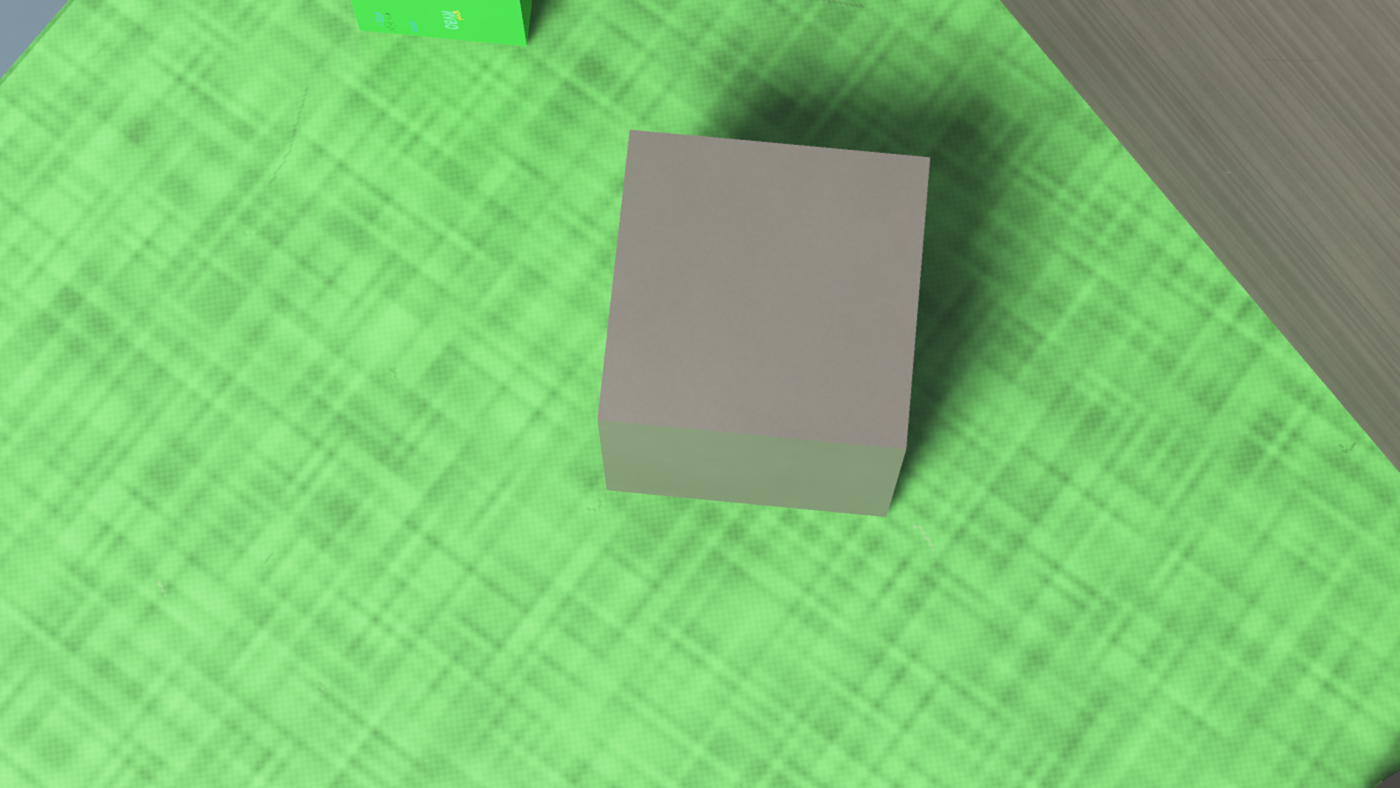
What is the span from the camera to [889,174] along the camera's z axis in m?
0.559

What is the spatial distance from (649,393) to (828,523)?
0.070m

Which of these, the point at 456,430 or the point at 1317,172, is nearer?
the point at 1317,172

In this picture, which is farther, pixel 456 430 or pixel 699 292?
pixel 456 430

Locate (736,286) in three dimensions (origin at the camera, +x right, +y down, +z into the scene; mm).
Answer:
(7, -21, 553)

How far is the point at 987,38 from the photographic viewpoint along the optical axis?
2.066ft

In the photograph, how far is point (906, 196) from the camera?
558 millimetres

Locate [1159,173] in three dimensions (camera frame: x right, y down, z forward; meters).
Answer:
(0.098, -0.047, 0.615)

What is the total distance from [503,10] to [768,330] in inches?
4.17

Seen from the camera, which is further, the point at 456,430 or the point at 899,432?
the point at 456,430

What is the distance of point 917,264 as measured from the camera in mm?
554

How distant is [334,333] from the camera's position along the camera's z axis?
0.612 m

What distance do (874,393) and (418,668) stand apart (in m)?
0.117

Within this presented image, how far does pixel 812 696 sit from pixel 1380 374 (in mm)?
132

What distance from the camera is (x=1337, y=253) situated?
0.559 meters

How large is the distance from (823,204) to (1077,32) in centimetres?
8.2

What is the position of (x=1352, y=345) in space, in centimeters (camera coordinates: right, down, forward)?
(13.2, -1.0, 58.2)

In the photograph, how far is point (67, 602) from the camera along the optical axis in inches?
23.49

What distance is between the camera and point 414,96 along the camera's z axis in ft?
2.054

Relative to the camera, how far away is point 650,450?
56.6 centimetres
